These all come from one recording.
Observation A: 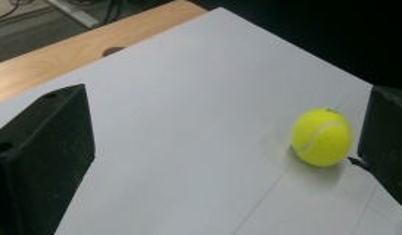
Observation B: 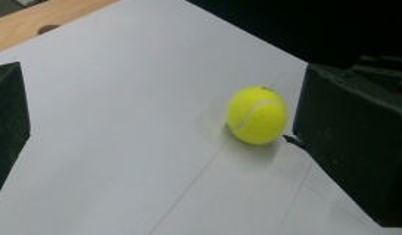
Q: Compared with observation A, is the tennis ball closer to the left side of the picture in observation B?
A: yes
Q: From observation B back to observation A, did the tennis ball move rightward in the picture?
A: yes
